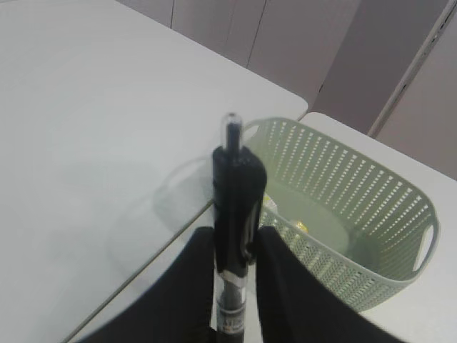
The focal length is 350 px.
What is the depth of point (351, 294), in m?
0.311
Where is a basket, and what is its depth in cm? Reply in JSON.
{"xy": [367, 218], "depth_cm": 42.9}
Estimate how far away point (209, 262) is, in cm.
10.1
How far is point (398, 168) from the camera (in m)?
0.567
